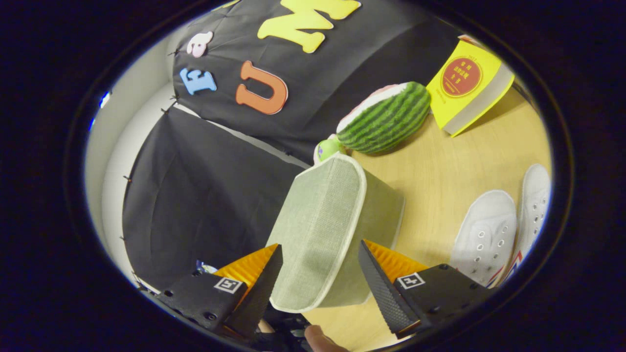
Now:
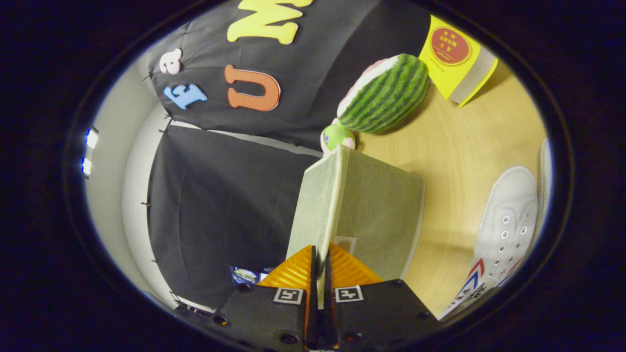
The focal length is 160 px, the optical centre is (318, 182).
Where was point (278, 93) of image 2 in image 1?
[284, 99]
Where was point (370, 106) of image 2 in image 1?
[370, 126]
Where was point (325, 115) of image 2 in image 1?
[322, 130]
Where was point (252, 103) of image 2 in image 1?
[257, 104]
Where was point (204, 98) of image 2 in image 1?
[214, 88]
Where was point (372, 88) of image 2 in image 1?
[376, 110]
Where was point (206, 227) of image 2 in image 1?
[181, 217]
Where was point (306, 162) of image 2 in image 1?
[293, 171]
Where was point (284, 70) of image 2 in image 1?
[297, 78]
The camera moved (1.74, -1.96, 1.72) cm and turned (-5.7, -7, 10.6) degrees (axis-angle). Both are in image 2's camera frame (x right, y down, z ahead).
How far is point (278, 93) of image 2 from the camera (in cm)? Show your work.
In image 1: (284, 99)
Lens distortion: too large to triangulate
Depth ~ 61.9 cm
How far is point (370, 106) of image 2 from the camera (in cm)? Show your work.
In image 1: (370, 126)
Lens distortion: too large to triangulate
Depth ~ 27.6 cm
